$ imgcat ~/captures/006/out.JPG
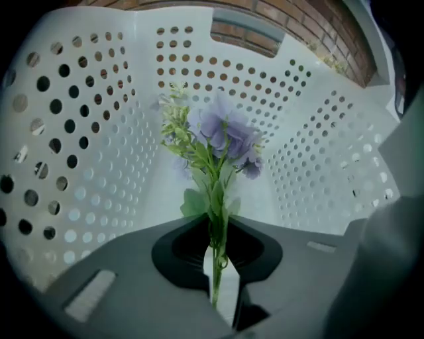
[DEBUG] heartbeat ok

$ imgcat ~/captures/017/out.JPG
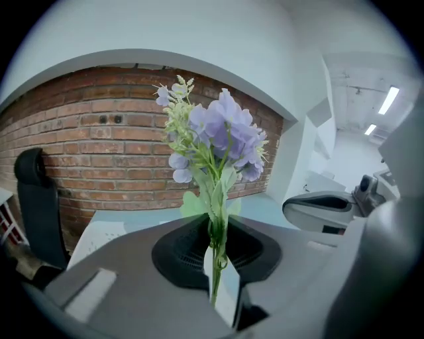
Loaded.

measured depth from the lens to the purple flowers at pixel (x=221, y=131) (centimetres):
9.2
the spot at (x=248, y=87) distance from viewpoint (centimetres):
37.0
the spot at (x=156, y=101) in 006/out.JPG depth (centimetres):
11.8
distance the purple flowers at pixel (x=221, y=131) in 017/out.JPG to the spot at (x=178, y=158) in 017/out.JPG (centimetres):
5.4
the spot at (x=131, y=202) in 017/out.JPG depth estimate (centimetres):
40.2
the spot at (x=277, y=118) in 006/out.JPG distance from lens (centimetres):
12.6
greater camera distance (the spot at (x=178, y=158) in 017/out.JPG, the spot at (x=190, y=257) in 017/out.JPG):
spot at (x=178, y=158) in 017/out.JPG
